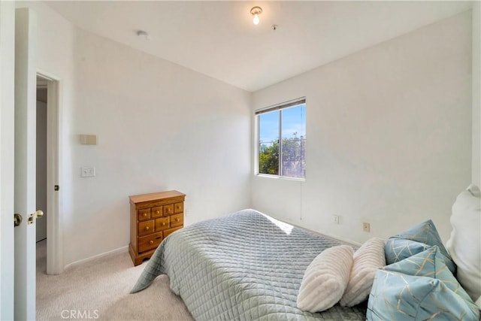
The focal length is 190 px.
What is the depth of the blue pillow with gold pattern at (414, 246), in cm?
104.6
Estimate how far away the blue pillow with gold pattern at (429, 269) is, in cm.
73.9
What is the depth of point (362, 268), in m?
0.892
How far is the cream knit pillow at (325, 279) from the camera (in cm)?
87.7
